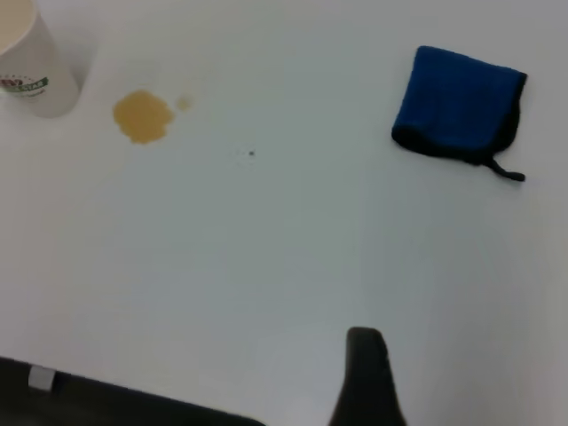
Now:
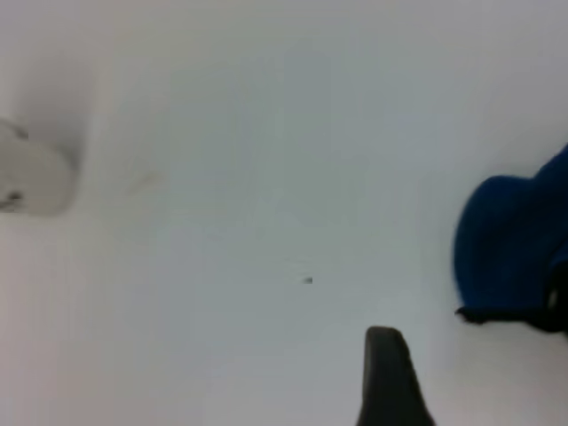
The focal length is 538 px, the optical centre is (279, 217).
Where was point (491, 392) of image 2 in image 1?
[367, 211]
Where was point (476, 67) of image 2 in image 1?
[357, 39]
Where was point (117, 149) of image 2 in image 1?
[115, 77]
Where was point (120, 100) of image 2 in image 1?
[119, 47]
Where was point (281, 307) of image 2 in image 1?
[235, 172]
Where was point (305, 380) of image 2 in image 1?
[250, 215]
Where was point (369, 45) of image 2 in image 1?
[295, 24]
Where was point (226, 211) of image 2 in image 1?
[197, 116]
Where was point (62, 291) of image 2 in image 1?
[62, 170]
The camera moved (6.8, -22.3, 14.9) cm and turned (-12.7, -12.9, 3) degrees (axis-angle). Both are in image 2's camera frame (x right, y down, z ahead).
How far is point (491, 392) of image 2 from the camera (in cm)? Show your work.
Same point in image 1: (367, 211)
Lens distortion: small
With the camera's turn undone = (367, 211) rotated by (12.7, 12.9, -3) degrees = (500, 76)
Shift in y = 76 - 392 = -316 px
Pixels from centre = 76 - 217 = -141 px
Depth = (focal length × move down - pixels from centre × move ahead) / shift = (538 × (-22.3) - (-141) × 14.9) / (-316) = (-11997.4 - (-2100.9)) / (-316) = -9896.5 / (-316) = 31.3 cm
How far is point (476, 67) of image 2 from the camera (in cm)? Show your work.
Same point in image 1: (357, 39)
Lens distortion: small
With the camera's turn undone = (357, 39) rotated by (12.7, 12.9, -3) degrees = (489, -132)
Shift in y = -132 - 67 = -199 px
Pixels from centre = -132 - 217 = -349 px
Depth = (focal length × move down - pixels from centre × move ahead) / shift = (538 × (-22.3) - (-349) × 14.9) / (-199) = (-11997.4 - (-5200.1)) / (-199) = -6797.3 / (-199) = 34.2 cm
